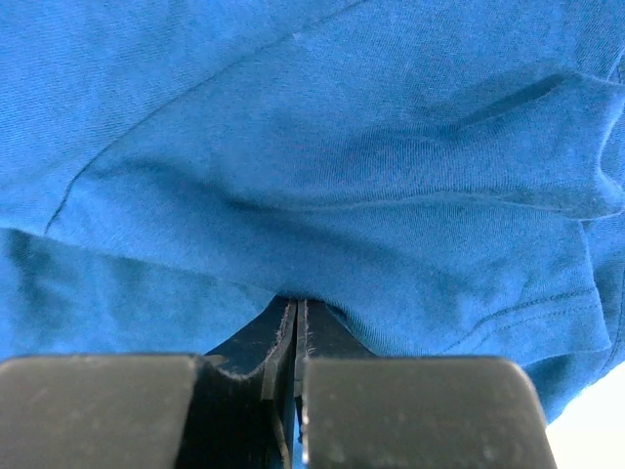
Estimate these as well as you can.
From this vantage point, how far off is pixel (x=479, y=47)?
Answer:
11.5 centimetres.
how far away is pixel (x=483, y=347) from the camera in this shot
Answer:
15.0 centimetres.
Looking at this photo, what's the depth of pixel (x=95, y=318)?
Answer:
14.4 centimetres.
Next: pixel (x=123, y=318) or pixel (x=336, y=405), which is closer to the camera?
Answer:
Pixel (x=336, y=405).
does pixel (x=124, y=170) exceed 8 centimetres in distance from the camera
(yes/no)
Answer:
Yes.
How far do you reckon pixel (x=124, y=170) is from pixel (x=95, y=318)?
Answer:
6.2 centimetres.
